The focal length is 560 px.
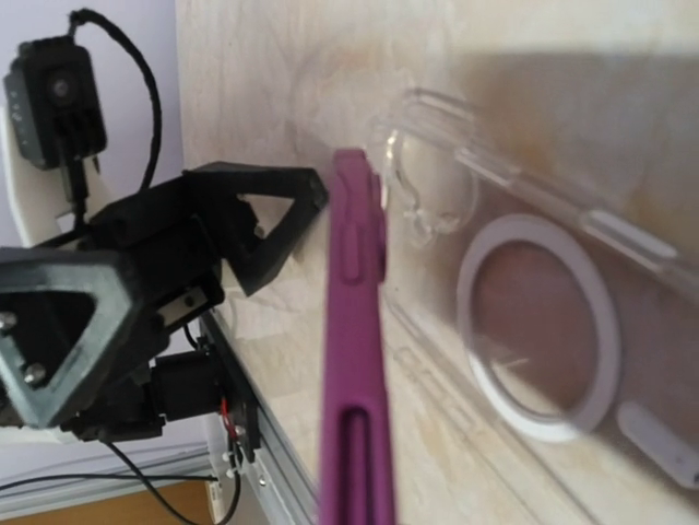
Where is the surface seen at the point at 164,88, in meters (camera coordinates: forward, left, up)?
(0.624, 0.212, 0.206)

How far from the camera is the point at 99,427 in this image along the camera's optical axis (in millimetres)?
436

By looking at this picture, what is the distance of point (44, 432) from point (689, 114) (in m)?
0.49

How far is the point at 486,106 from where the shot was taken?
0.14 metres

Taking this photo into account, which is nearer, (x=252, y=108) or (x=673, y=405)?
(x=673, y=405)

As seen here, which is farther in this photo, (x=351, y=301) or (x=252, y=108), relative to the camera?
(x=252, y=108)

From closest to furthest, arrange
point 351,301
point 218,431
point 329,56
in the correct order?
1. point 351,301
2. point 329,56
3. point 218,431

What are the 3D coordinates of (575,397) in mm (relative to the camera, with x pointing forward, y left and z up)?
(121, -53, -31)

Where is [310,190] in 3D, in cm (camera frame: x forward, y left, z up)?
(22.4, 1.4, 2.9)

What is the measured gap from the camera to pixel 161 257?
0.827 ft

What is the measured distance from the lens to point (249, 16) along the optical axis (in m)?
0.31

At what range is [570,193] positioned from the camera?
115 millimetres

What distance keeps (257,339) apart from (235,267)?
0.476ft

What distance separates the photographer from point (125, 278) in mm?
149

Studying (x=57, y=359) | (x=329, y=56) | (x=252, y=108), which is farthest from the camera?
(x=252, y=108)

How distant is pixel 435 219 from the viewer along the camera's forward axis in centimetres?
16.5

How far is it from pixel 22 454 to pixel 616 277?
0.82m

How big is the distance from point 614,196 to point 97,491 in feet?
2.65

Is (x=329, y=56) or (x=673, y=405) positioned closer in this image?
(x=673, y=405)

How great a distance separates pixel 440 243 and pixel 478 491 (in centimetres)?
7.8

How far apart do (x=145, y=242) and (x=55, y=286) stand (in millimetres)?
91

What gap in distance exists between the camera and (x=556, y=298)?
4.84 inches

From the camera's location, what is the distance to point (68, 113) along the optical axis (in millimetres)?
217
